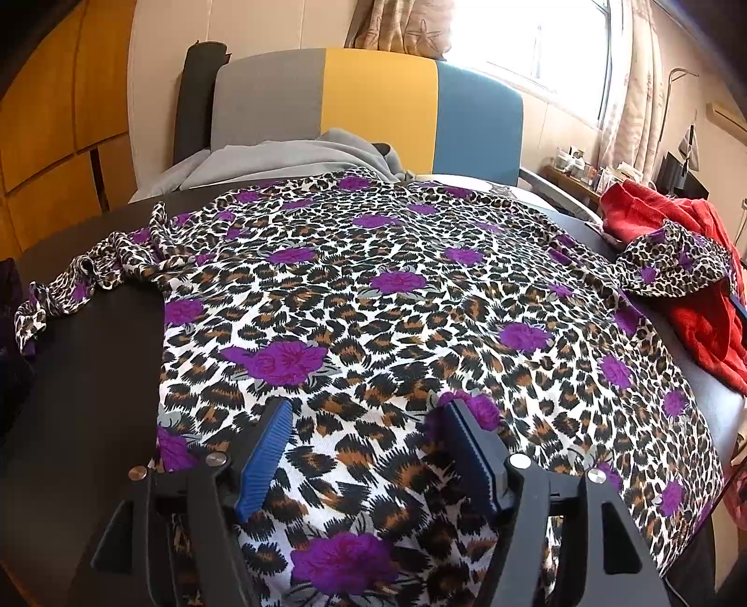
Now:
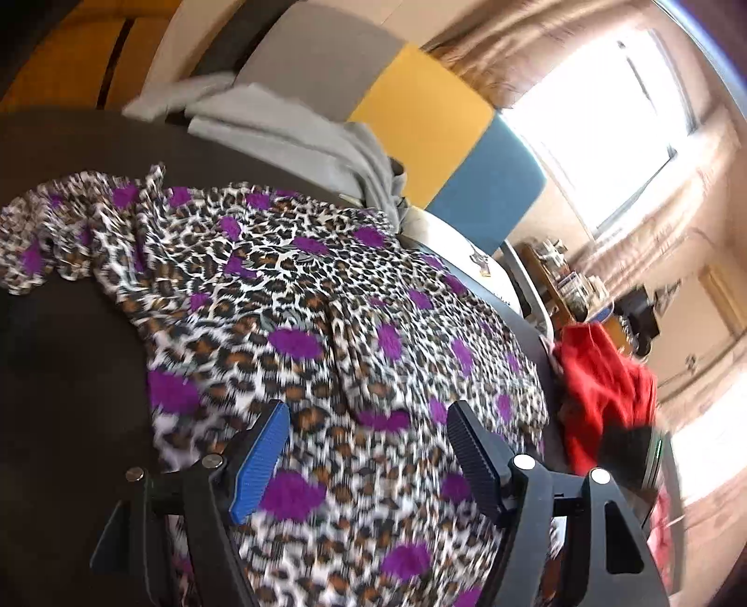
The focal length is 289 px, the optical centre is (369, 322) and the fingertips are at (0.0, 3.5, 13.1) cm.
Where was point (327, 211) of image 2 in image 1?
[308, 180]
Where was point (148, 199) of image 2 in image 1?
[157, 222]
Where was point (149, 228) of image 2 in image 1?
[161, 236]
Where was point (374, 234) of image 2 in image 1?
[357, 180]
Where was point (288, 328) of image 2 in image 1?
[282, 250]
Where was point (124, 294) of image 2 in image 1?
[144, 266]
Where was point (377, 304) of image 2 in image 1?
[370, 218]
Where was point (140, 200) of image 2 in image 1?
[151, 226]
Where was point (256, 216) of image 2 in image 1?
[247, 206]
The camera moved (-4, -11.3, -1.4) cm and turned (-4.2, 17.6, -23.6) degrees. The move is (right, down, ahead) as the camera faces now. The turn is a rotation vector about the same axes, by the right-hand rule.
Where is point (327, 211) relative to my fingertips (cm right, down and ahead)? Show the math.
In image 1: (308, 180)
Lens distortion: too large to triangulate
Depth ≈ 29.8 cm
Right of the camera ≈ -4.6 cm
Down from the camera ≈ -12.3 cm
From the fingertips = (right, down, depth) − fingertips = (-4.6, -12.3, 29.8) − (0.0, 3.5, 13.1) = (-4.6, -15.8, 16.7) cm
Would closing now pinch that exact spot? no
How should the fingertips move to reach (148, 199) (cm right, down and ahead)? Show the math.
In image 1: (157, 222)
Lens distortion: too large to triangulate
Depth ≈ 16.0 cm
Right of the camera ≈ -17.3 cm
Down from the camera ≈ -9.7 cm
From the fingertips = (right, down, depth) − fingertips = (-17.3, -9.7, 16.0) − (0.0, 3.5, 13.1) = (-17.3, -13.2, 2.9) cm
Would closing now pinch that exact spot? no
